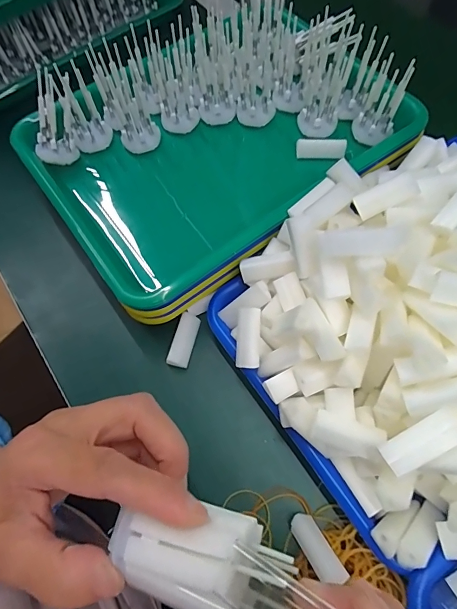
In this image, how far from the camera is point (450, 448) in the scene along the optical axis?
0.745ft

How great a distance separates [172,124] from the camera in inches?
15.72

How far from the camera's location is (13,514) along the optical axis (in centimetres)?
17.8

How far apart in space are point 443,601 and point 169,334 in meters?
0.262

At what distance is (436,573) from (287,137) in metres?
0.387

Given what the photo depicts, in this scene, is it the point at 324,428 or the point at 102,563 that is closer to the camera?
the point at 102,563

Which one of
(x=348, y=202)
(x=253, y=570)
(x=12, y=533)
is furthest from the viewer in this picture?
(x=348, y=202)

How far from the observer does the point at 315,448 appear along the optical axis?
28.1 centimetres

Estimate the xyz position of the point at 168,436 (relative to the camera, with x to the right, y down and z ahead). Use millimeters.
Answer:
(-28, 61, 185)

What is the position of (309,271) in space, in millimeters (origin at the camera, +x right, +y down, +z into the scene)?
(58, -24, 286)

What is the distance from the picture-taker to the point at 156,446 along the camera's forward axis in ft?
0.601

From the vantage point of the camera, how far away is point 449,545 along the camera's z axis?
0.246 m

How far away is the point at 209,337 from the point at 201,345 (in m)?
0.010

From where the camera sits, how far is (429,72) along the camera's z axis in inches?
52.41

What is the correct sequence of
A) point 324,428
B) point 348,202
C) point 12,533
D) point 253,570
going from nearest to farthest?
point 253,570 → point 12,533 → point 324,428 → point 348,202

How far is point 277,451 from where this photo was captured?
1.029ft

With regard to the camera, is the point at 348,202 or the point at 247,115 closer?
the point at 348,202

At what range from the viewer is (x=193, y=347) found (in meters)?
0.348

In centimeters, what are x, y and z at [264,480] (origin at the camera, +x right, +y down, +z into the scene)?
(2.8, 13.7, 30.9)

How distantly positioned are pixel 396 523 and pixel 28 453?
22.8 cm

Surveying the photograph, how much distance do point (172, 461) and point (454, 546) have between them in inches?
7.58

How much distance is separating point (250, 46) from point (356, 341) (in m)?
0.346

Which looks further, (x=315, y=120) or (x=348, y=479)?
(x=315, y=120)
